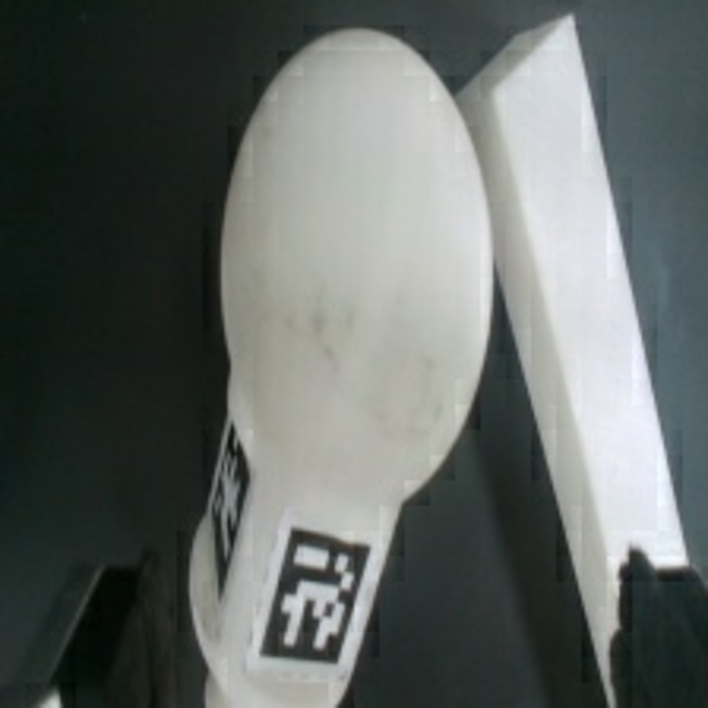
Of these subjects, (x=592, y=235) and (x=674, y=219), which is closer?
(x=592, y=235)

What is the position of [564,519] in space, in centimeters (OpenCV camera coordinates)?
(6.4, 3.0, 15.6)

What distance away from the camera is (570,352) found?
12.9cm

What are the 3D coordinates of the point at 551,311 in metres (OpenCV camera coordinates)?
(0.049, -0.005, 0.127)

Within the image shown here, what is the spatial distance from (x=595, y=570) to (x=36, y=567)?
0.536 feet

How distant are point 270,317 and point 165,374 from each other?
0.219 ft

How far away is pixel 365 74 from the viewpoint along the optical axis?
0.299 ft

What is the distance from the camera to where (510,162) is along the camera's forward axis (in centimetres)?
12.1

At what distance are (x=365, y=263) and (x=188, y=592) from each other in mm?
98

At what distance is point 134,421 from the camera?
0.144 m

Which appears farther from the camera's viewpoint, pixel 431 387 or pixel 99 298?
pixel 99 298

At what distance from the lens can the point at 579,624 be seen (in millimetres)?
172

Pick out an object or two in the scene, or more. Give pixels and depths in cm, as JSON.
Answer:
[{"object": "bulb", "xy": [349, 317], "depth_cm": 8.8}]

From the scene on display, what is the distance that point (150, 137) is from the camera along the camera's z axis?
0.443 ft

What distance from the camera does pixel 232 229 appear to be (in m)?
0.096

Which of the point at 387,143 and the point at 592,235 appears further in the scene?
the point at 592,235

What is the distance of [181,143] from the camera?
136 mm

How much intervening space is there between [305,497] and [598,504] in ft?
0.281
